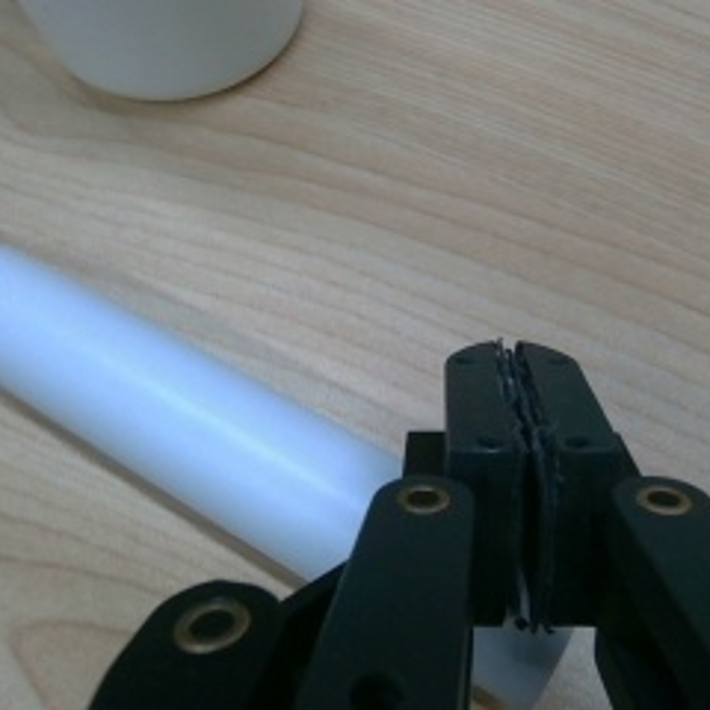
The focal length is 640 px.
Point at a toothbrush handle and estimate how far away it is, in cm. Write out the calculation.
Location: (125, 394)
Edge pixels: (60, 428), (124, 307)
Size in pixels = √((124 - 60)² + (428 - 307)²) = 137 px
True size ≈ 2.7 cm
Distance from the camera = focal length × true size / size in pixels = 640 × 2.7 / 137 = 12.6 cm
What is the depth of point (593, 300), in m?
0.145
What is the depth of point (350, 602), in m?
0.057
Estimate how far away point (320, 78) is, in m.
0.174
